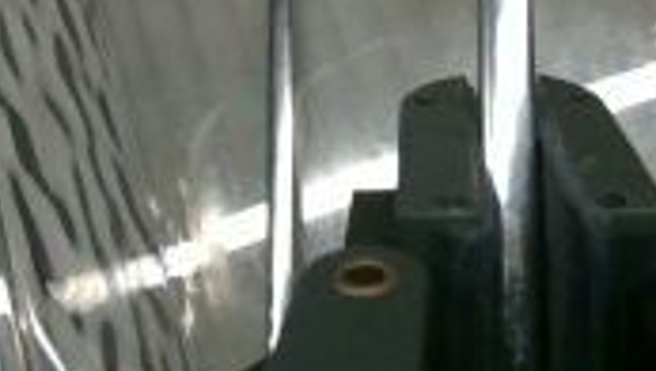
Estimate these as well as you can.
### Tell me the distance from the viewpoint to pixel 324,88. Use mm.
That's 181 millimeters.

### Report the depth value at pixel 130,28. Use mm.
It's roughly 189 millimeters from the lens.

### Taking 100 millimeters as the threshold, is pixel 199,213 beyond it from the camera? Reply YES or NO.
YES.

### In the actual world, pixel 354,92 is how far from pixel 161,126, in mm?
Looks like 42 millimeters.

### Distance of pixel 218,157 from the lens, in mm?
Its depth is about 180 millimeters.

